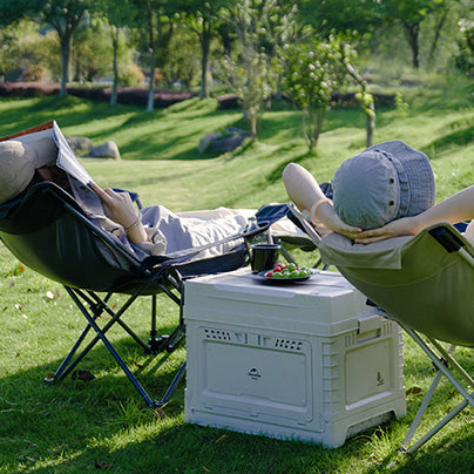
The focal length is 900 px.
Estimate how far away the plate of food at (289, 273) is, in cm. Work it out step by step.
Edges: (258, 275), (314, 272)
True size ≈ 21.7 cm
Apparent size = √((314 - 258)² + (275 - 272)²) = 56 px
Distance = focal length · true size / apparent size = 900 · 21.7 / 56 = 348.8 cm
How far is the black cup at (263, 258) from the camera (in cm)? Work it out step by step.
Edges: (257, 243), (257, 273)
True size ≈ 12.5 cm
Apparent size = 273 - 243 = 30 px
Distance = focal length · true size / apparent size = 900 · 12.5 / 30 = 375.0 cm
